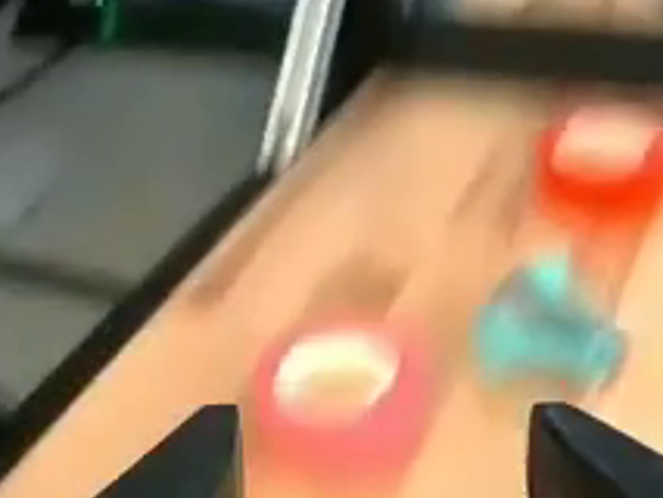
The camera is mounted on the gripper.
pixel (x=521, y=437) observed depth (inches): 14.2
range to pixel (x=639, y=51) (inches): 22.4
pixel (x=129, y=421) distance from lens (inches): 15.3
